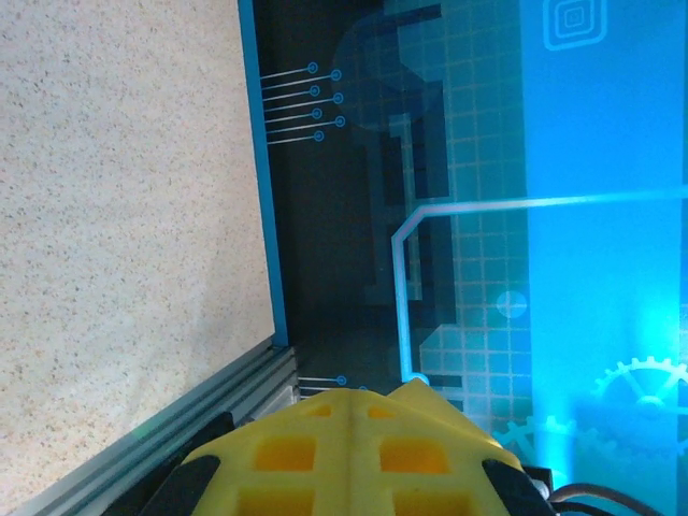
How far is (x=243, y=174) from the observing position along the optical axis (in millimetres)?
639

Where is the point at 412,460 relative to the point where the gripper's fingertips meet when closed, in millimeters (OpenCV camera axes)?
(10, -1, -24)

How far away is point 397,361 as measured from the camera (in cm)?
71.3

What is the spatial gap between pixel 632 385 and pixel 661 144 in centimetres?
34.1

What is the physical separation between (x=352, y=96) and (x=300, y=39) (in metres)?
0.132

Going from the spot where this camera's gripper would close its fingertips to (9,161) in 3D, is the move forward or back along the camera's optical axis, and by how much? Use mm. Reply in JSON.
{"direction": "forward", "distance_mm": 228}

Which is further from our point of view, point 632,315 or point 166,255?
point 632,315

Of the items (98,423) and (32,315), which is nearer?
(32,315)

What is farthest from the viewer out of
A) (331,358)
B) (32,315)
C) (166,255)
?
(331,358)

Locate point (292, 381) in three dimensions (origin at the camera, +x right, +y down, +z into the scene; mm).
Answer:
(-92, 224, 758)

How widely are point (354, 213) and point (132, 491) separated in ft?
1.567

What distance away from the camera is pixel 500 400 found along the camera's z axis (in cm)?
66.8

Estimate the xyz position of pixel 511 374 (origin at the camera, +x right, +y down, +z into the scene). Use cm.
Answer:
(26.4, 18.5, 65.6)

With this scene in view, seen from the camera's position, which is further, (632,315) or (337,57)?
(337,57)

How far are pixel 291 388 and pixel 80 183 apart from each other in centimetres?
50.4

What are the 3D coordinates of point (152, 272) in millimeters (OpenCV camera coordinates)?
(-209, 16, 454)

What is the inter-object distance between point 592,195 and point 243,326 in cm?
53.6

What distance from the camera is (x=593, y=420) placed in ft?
2.060

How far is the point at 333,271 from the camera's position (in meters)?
0.726

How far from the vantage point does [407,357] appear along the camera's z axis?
0.706m

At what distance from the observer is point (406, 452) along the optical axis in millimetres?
69

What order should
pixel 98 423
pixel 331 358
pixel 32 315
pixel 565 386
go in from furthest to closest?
pixel 331 358 → pixel 565 386 → pixel 98 423 → pixel 32 315

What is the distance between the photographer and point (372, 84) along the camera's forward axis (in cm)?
66.0

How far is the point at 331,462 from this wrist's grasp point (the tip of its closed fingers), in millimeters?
32

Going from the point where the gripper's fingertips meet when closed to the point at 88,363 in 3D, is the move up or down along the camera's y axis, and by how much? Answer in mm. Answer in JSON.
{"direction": "down", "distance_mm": 63}

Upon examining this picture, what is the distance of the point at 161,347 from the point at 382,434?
1.477 feet

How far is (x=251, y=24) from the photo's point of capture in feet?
2.284
